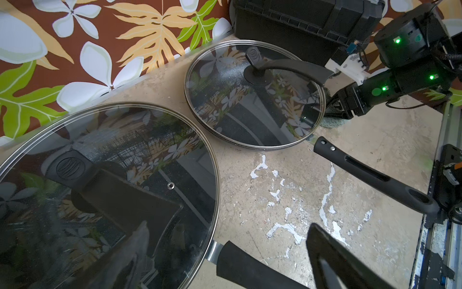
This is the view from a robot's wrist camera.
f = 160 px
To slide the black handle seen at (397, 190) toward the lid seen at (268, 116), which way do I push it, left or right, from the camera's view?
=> Left
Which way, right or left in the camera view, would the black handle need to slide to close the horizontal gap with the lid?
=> Left
